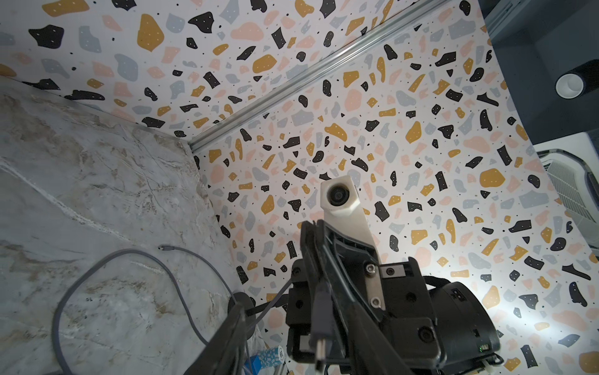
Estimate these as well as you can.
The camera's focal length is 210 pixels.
range to the surface at (429, 316) - 12.8 cm.
range to the surface at (453, 292) - 18.5 cm.
range to the surface at (127, 245) - 36.8 cm.
range to the surface at (419, 75) - 63.0 cm.
range to the surface at (309, 185) - 68.5 cm.
range to the surface at (328, 132) - 67.0 cm.
